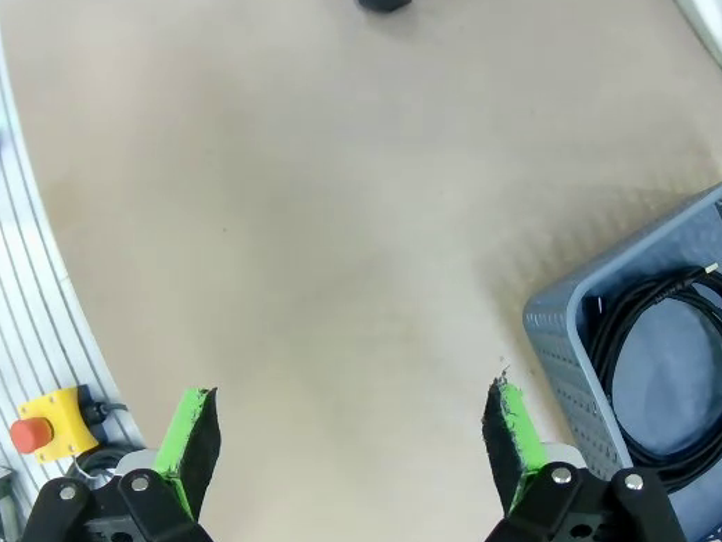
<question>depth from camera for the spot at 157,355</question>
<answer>The spot at 157,355 has a depth from the camera of 365 mm.</answer>
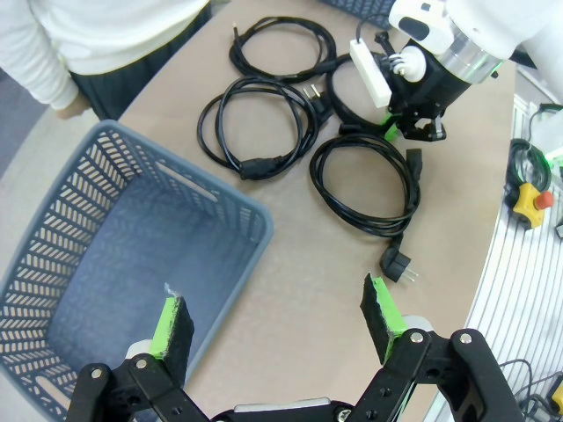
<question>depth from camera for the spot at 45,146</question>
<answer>The spot at 45,146 has a depth from the camera of 1235 mm.</answer>
